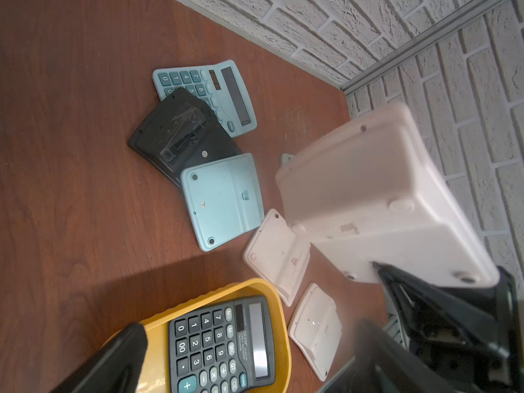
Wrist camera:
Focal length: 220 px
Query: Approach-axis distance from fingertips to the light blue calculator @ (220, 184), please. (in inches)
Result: The light blue calculator @ (220, 184) is 9.9 inches ahead.
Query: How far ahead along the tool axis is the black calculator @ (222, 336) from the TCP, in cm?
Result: Something like 13.2 centimetres.
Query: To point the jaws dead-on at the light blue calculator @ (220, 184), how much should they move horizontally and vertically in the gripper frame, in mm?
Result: To line the gripper up with the light blue calculator @ (220, 184) in its own frame, it should move 48 millimetres to the left and 42 millimetres down.
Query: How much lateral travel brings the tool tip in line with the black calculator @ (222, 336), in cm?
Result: Something like 4.0 centimetres to the left.
